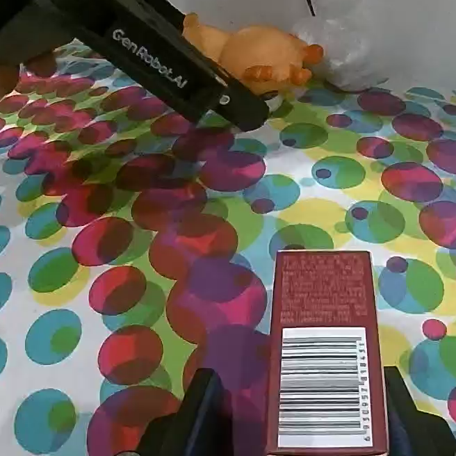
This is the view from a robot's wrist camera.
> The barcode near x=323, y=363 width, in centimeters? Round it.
2 centimeters
